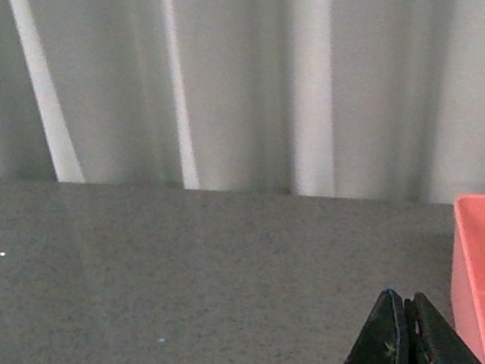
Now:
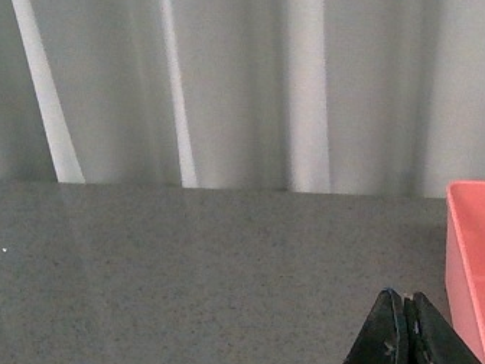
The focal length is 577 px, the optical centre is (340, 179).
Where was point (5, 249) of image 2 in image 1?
[3, 253]
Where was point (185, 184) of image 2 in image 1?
[187, 185]
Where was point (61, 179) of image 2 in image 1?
[60, 179]
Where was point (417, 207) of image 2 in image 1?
[423, 213]
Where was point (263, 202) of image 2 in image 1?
[266, 206]
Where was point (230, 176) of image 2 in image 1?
[232, 178]
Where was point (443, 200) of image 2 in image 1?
[450, 207]
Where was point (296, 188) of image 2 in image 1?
[300, 192]
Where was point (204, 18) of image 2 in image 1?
[206, 18]
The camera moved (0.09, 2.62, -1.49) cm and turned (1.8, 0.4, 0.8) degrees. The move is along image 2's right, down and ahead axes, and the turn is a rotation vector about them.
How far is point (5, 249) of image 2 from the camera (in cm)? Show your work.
In image 1: (3, 253)
Lens distortion: small
Corrected for the turn = (3, 253) rotated by (-1.8, -0.4, -0.8) degrees = (-3, 277)
Parallax in y = 277 − 249 = 28 px
Pixels from centre = 277 − 179 = 98 px
Depth = (focal length × move down − pixels from centre × move ahead) / parallax = (577 × 2.62 − 98 × (-1.49)) / 28 = (1511.74 − (-146.02)) / 28 = 1657.76 / 28 = 59.2 cm
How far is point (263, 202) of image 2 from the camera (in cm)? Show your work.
In image 1: (266, 206)
Lens distortion: small
Corrected for the turn = (266, 206) rotated by (-1.8, -0.4, -0.8) degrees = (262, 225)
Parallax in y = 225 − 202 = 23 px
Pixels from centre = 225 − 179 = 46 px
Depth = (focal length × move down − pixels from centre × move ahead) / parallax = (577 × 2.62 − 46 × (-1.49)) / 23 = (1511.74 − (-68.54)) / 23 = 1580.28 / 23 = 68.7 cm
